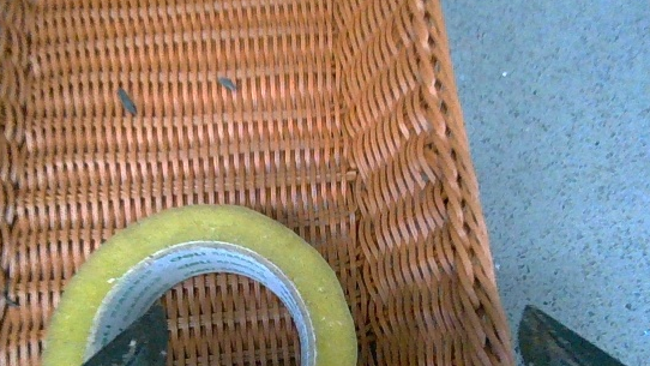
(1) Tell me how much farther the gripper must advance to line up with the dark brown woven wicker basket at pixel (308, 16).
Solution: 20.5 cm
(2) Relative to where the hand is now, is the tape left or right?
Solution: left
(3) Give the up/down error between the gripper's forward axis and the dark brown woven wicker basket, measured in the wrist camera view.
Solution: 3.1 cm up
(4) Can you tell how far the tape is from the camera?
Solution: 17.1 cm
